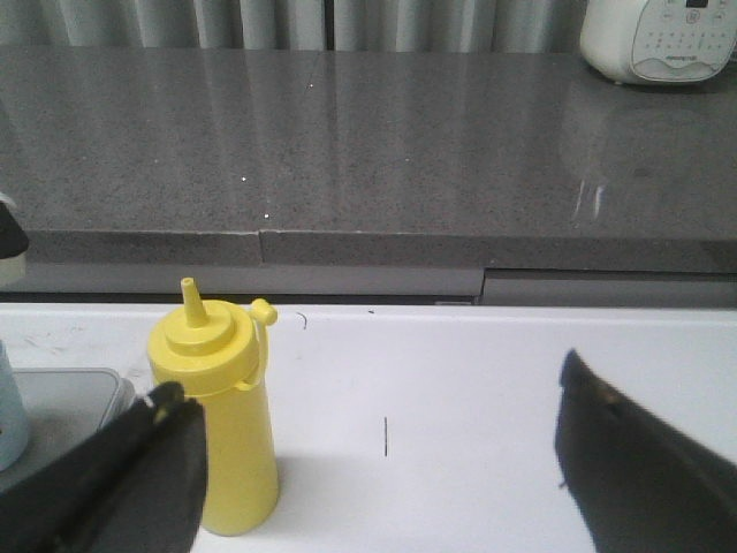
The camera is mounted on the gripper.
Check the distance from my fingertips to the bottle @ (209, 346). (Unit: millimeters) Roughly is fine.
208
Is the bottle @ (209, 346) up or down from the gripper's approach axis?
down
